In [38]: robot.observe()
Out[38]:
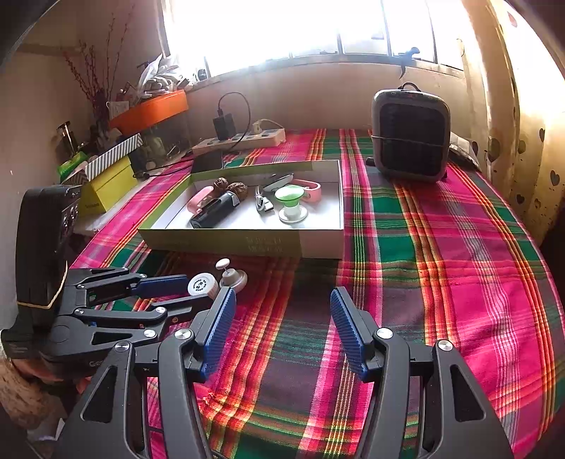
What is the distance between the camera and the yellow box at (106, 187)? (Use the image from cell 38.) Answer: It's 406 mm away.
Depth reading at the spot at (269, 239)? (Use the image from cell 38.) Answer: 193 mm, roughly.
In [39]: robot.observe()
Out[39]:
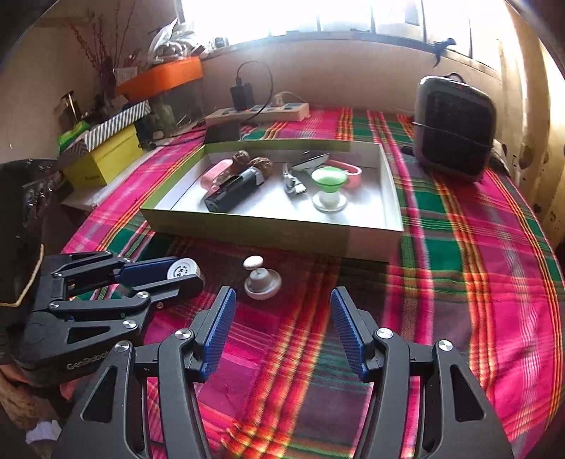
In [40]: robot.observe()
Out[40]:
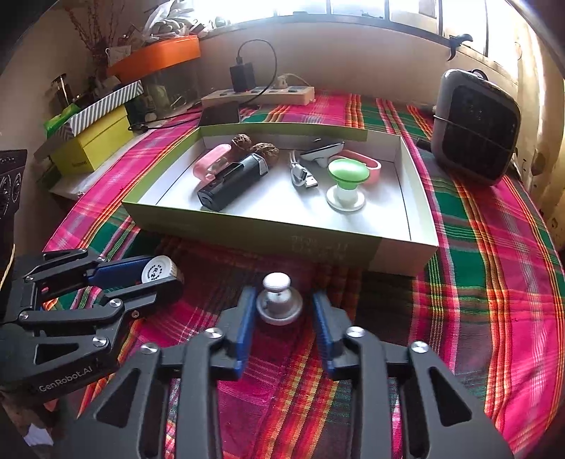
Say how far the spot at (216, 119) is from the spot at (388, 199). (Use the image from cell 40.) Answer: roughly 302 mm
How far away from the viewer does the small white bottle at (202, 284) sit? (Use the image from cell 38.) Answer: About 174 mm from the camera.
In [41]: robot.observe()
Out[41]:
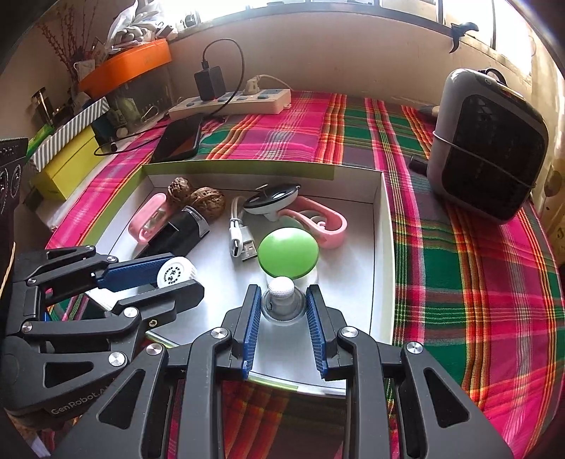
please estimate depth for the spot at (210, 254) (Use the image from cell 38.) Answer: Estimated at 228 mm.
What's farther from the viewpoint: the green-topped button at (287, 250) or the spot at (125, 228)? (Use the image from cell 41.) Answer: The spot at (125, 228), I'd say.
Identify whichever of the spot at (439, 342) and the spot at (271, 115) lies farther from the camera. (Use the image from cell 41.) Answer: That's the spot at (271, 115).
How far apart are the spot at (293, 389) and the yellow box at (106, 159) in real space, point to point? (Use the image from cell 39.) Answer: roughly 541 mm
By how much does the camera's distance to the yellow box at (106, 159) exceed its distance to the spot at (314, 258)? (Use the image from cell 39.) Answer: The yellow box at (106, 159) is 184 mm farther back.
